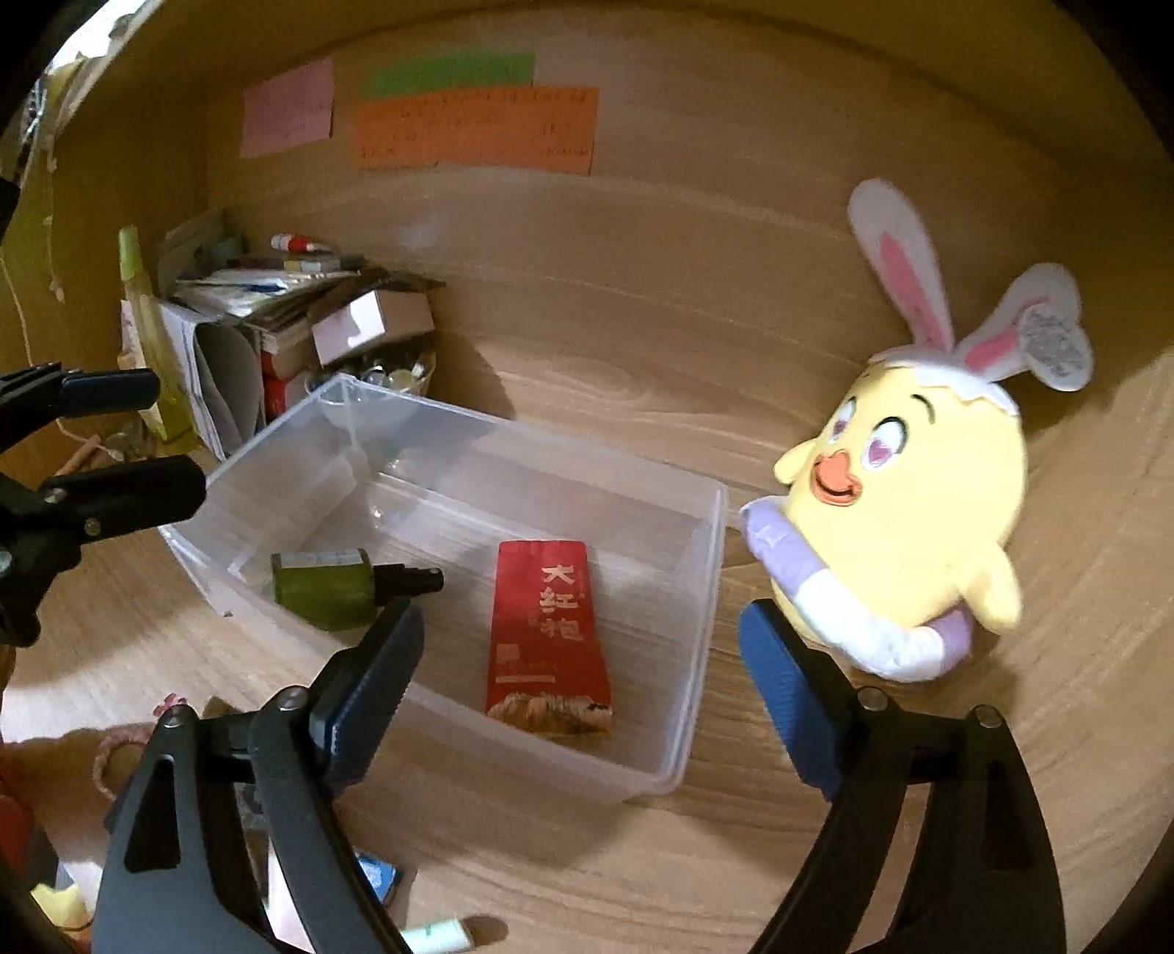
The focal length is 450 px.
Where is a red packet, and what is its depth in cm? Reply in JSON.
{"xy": [548, 674], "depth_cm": 19.1}
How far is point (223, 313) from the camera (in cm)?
23.0
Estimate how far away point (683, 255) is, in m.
0.264
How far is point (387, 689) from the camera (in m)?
0.082
